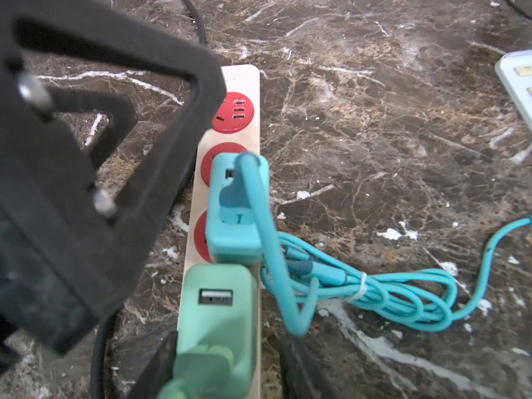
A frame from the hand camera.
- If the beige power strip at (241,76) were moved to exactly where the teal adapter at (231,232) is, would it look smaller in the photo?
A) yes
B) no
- B
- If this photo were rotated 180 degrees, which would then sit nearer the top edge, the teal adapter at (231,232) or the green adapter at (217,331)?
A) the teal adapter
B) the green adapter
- B
